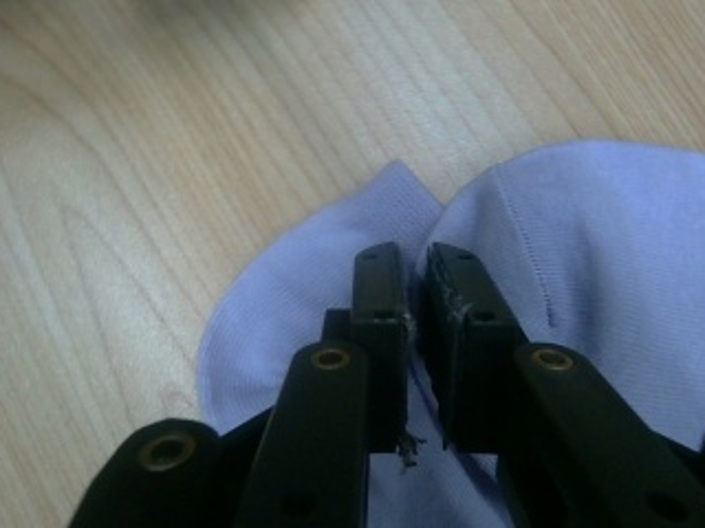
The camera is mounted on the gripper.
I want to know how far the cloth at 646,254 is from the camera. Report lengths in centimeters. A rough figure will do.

approx. 10 cm

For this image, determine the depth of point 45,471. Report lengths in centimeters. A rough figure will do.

approx. 10 cm

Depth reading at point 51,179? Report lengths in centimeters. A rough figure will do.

approx. 12 cm

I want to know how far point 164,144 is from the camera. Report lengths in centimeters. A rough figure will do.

approx. 12 cm

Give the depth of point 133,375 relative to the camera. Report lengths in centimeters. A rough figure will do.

approx. 11 cm

